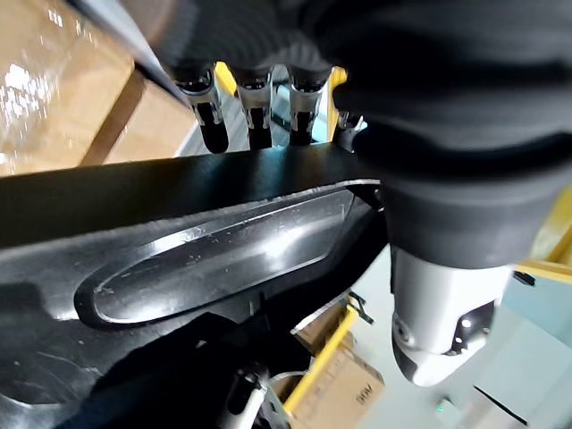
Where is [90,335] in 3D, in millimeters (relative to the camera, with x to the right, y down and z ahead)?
(-79, 44, 105)

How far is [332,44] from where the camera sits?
0.182 ft

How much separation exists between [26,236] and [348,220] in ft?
0.43

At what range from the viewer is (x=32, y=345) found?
0.09 meters

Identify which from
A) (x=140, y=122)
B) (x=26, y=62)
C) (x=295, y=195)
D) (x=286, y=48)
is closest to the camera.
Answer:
(x=286, y=48)

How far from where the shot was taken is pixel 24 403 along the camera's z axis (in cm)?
10.2

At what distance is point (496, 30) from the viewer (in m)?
0.04

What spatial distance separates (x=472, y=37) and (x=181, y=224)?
0.263 ft

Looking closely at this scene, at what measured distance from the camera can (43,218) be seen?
0.07 m

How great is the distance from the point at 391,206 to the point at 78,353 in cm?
12.9

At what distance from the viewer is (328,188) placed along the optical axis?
0.387ft

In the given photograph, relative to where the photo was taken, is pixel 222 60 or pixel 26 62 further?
pixel 26 62

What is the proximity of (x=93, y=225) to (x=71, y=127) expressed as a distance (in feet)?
1.19

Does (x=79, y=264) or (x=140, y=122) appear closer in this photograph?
(x=79, y=264)

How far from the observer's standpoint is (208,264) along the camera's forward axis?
120 millimetres

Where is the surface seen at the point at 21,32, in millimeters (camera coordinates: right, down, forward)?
(-248, -172, 239)

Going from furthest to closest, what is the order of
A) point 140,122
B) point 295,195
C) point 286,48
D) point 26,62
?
point 140,122 > point 26,62 > point 295,195 > point 286,48

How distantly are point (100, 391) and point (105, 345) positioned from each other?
0.03m

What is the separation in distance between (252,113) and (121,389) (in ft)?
0.46

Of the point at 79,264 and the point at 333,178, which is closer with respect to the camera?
the point at 79,264

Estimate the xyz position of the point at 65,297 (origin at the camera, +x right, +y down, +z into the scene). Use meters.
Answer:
(-0.075, 0.025, 0.088)

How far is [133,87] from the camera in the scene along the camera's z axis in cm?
38.1

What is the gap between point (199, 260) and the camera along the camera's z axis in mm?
116
